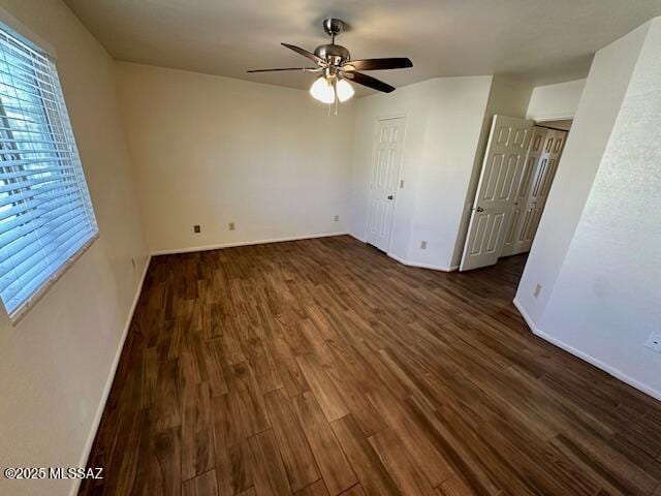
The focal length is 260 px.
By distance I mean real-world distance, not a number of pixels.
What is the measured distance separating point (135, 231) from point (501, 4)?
381cm

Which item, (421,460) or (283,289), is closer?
(421,460)

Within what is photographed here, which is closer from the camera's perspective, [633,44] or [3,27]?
[3,27]

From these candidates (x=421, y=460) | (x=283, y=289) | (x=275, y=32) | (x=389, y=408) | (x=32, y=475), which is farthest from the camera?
(x=283, y=289)

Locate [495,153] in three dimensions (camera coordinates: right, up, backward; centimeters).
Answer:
(205, 117, -323)

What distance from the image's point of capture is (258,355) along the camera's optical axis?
2.01m

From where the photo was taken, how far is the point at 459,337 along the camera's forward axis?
7.68 ft

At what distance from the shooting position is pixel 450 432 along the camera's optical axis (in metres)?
1.51

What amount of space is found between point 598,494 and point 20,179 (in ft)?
10.00

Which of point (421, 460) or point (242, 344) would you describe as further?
point (242, 344)

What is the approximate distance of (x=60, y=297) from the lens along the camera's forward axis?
125 centimetres

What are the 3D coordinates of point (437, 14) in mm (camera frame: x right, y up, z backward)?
(717, 1562, -1741)

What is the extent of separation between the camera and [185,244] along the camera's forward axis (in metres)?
3.89

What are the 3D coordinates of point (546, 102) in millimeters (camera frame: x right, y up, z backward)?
(2635, 1767, -3160)

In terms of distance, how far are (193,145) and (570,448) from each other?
4623 millimetres

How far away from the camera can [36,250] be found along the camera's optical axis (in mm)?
1123

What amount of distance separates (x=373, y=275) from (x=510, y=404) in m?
1.99

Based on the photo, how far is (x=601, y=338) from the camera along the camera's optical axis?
2086mm

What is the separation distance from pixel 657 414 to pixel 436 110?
333cm

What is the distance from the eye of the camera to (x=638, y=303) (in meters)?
1.88

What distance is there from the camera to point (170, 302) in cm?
264

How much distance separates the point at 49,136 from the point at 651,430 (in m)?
3.91

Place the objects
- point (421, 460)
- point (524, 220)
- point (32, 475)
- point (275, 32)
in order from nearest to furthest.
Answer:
point (32, 475)
point (421, 460)
point (275, 32)
point (524, 220)
